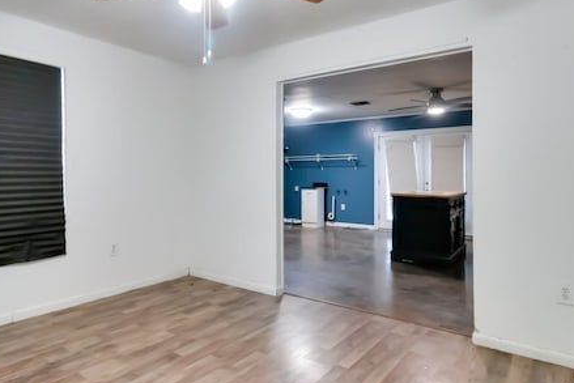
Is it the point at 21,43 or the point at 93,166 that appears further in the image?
the point at 93,166

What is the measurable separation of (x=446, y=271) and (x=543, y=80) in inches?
117

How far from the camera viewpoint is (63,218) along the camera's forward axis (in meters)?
3.12

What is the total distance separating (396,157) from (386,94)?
252cm

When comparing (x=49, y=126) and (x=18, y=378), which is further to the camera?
(x=49, y=126)

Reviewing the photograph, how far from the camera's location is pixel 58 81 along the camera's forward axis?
10.0 ft

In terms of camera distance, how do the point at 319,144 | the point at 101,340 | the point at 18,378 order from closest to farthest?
the point at 18,378
the point at 101,340
the point at 319,144

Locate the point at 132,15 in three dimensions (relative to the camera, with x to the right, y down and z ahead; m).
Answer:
(-1.18, -1.35, 2.77)

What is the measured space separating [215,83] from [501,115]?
270 cm

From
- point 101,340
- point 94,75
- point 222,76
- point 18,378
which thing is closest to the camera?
point 18,378

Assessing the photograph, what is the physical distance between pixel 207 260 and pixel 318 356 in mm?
2051

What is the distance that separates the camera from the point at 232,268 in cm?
408

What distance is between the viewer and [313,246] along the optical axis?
6.44 metres

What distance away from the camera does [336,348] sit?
2.68m

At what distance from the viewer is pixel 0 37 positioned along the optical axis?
2.66 meters

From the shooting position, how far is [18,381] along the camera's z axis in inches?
79.8

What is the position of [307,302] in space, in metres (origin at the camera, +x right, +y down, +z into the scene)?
(0.17, 1.01, 3.61)

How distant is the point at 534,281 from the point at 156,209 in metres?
3.22

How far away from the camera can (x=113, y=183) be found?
138 inches

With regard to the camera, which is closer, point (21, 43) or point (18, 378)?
point (18, 378)

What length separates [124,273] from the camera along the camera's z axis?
366 cm

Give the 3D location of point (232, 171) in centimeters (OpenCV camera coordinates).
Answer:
(-60, -21, 406)

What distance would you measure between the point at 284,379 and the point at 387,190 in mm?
6550
